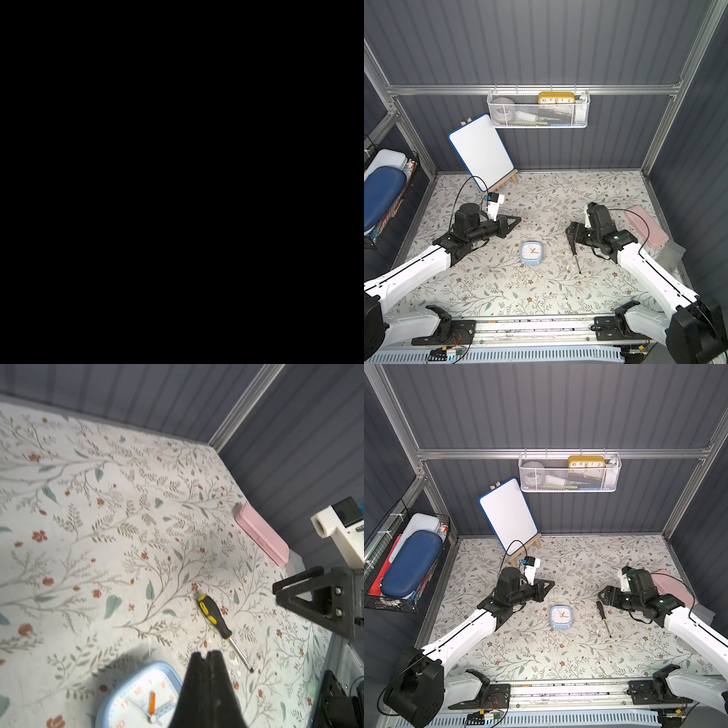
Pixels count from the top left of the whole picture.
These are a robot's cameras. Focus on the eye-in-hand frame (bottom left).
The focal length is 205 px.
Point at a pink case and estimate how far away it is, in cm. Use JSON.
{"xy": [260, 534], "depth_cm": 57.3}
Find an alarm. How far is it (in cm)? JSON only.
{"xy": [133, 698], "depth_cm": 21.6}
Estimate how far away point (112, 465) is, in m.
0.398
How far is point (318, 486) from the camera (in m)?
0.609
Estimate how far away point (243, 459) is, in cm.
73.8
